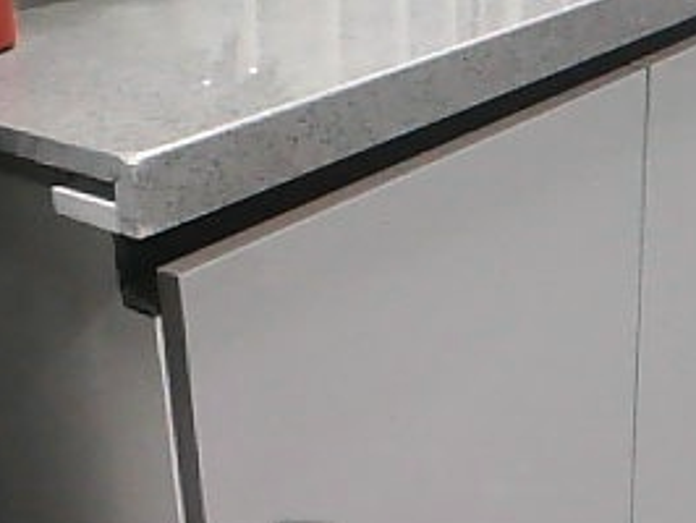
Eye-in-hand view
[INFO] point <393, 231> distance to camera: 82 cm
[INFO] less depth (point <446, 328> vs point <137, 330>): point <137, 330>
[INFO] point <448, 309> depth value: 89 cm
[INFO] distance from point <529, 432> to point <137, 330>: 42 cm
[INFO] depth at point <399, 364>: 86 cm
